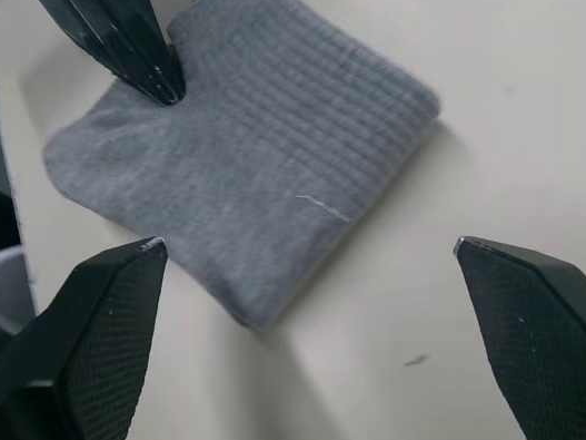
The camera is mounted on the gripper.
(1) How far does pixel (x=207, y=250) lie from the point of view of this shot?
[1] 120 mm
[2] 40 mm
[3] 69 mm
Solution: 1
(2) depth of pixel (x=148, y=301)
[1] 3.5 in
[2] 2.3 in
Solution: 1
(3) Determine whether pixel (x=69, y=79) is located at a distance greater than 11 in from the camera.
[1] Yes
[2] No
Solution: 2
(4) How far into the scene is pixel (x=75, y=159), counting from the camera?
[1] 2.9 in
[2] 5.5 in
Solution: 2
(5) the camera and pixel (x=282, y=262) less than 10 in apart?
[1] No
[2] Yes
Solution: 2
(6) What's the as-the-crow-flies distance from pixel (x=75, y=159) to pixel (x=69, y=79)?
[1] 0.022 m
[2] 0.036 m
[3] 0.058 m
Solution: 3
